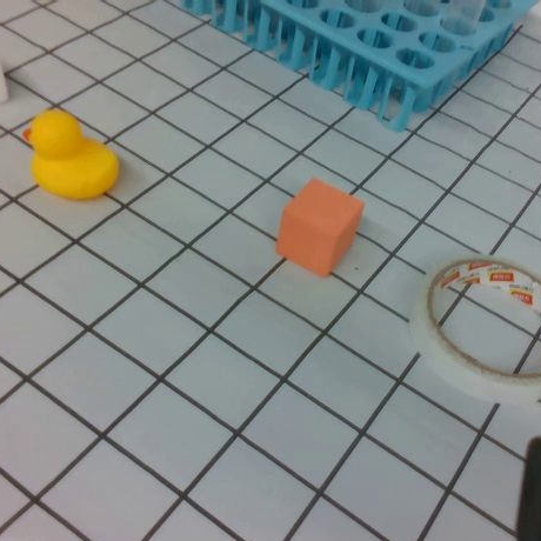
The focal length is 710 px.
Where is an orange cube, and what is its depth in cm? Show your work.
Location: (319, 226)
Opposite edges: (299, 264), (337, 188)
Apparent span = √((337 - 299)² + (264 - 188)²) = 85 px
Real span ≈ 5.1 cm
Distance = focal length · real span / apparent span = 710 · 5.1 / 85 = 42.6 cm
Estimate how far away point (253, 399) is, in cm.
36.5
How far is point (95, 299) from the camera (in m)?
0.389
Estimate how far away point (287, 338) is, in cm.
39.2
